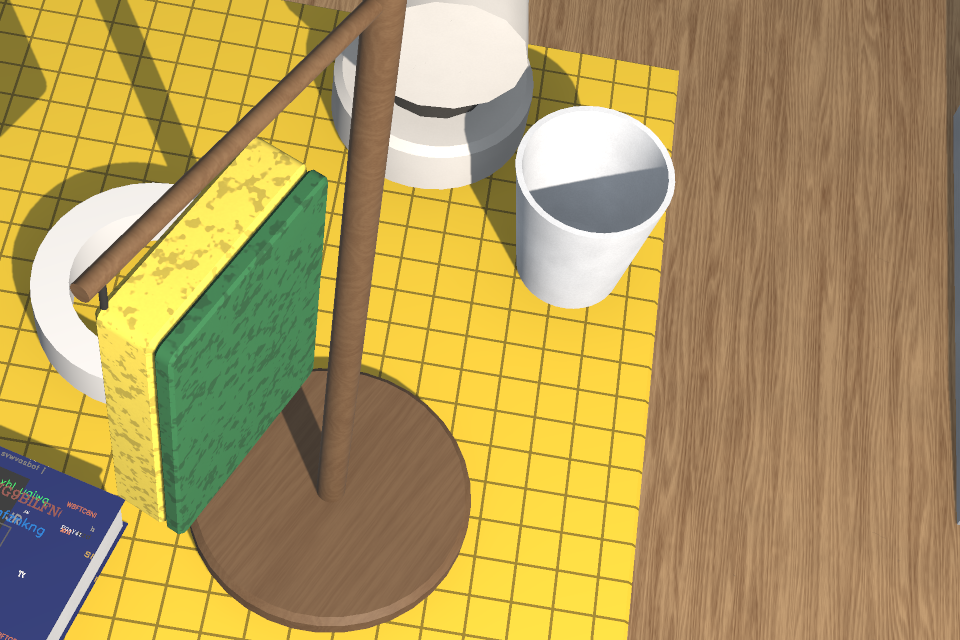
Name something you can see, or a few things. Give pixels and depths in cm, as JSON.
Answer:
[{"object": "sponge", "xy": [213, 332], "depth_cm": 47.7}]

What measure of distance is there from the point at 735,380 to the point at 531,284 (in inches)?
43.24

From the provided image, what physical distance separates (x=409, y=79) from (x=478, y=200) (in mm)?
90

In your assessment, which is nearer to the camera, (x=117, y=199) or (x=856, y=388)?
(x=117, y=199)

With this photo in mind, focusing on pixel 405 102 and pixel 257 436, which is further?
pixel 405 102

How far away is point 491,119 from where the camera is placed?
89.9 centimetres

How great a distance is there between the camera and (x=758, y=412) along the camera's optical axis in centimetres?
193.4

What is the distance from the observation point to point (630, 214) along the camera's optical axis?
881 millimetres

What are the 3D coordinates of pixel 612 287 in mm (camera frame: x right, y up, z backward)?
(64, 16, -885)

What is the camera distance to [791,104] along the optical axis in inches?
84.76

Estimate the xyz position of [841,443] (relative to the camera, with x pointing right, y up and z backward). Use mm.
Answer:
(383, -131, -1927)

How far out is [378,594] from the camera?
2.583 ft

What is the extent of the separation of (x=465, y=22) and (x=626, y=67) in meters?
0.178

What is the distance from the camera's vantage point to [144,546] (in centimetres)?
80.1

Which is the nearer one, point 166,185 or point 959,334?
point 166,185

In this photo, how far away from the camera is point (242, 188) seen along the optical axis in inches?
19.24

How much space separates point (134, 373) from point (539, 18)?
1.745 m

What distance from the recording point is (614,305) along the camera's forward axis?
2.931 feet
